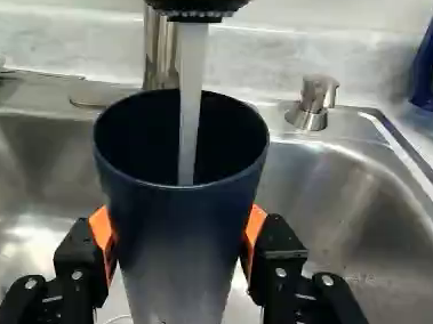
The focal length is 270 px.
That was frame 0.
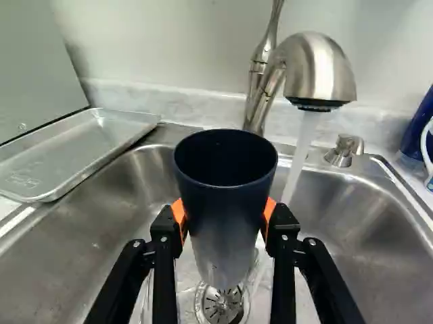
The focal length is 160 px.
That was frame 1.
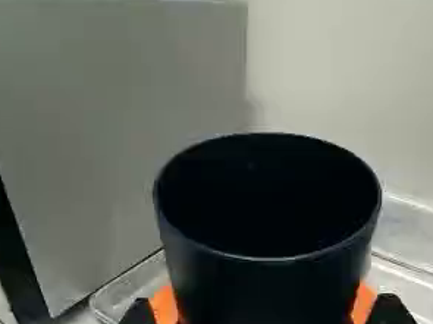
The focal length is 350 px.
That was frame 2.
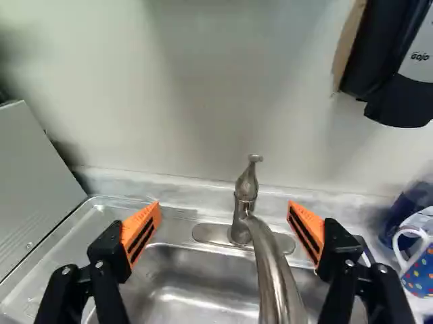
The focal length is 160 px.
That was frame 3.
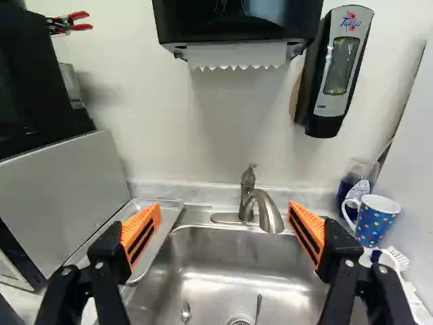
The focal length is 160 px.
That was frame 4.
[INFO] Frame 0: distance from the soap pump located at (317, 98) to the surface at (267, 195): 139 millimetres
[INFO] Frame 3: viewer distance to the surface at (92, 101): 371 millimetres
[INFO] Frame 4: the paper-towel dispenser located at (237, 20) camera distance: 273 millimetres
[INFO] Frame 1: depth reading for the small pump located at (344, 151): 332 millimetres
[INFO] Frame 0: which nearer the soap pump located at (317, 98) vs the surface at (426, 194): the surface at (426, 194)
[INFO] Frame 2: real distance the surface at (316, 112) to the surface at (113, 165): 317 millimetres
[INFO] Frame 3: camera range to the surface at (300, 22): 240 millimetres
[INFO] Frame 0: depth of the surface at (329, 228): 380 millimetres
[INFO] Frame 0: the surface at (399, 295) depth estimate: 294 millimetres
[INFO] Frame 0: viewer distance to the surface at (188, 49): 119 millimetres
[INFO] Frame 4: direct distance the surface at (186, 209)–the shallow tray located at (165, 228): 120 millimetres
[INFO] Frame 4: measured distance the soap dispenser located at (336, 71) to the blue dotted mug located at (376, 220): 410 millimetres
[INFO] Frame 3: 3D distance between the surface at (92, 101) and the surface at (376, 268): 532 millimetres
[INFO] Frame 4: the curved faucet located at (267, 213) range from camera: 344 millimetres
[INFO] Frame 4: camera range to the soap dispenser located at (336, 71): 388 millimetres
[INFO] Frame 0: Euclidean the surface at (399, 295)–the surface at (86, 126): 390 millimetres
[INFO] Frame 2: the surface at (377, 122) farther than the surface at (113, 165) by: 104 millimetres
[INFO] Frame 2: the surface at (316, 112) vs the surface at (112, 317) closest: the surface at (112, 317)
